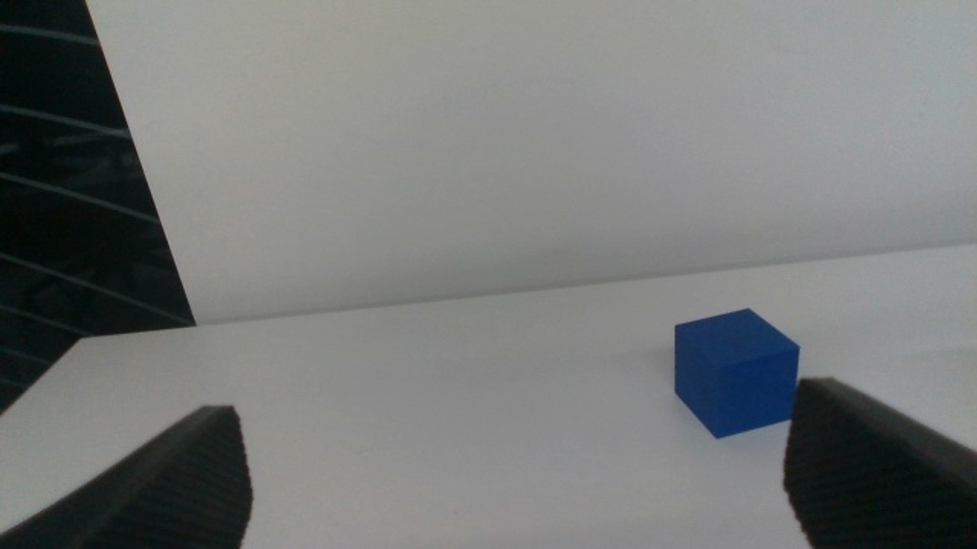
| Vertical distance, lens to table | 27 cm |
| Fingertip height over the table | 19 cm |
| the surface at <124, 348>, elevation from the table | 0 cm |
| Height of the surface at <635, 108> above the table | 14 cm |
